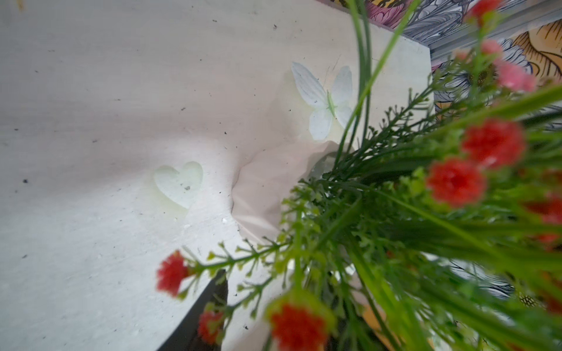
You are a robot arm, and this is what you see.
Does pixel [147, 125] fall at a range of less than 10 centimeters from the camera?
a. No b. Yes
a.
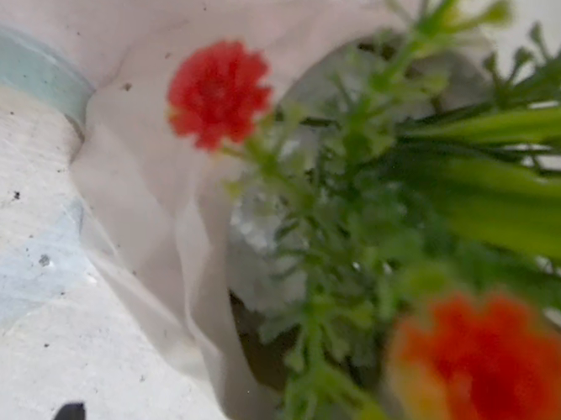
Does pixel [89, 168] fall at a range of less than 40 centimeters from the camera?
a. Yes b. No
a.
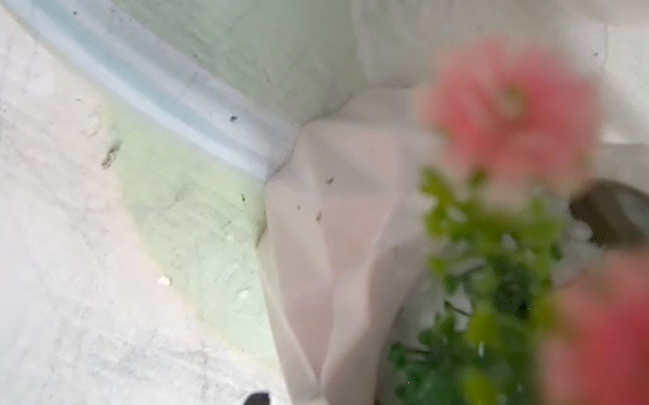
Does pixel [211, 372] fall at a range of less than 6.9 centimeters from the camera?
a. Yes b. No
b.
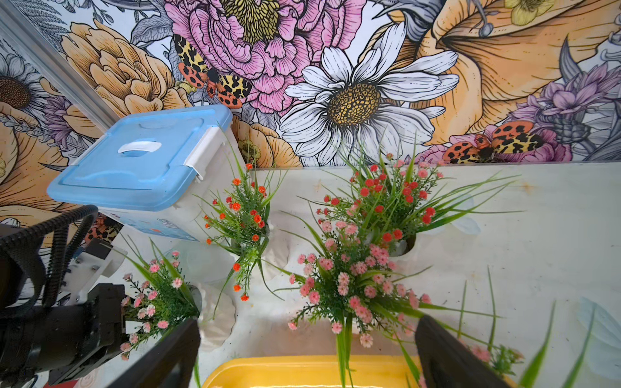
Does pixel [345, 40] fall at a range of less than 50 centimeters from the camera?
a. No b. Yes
b.
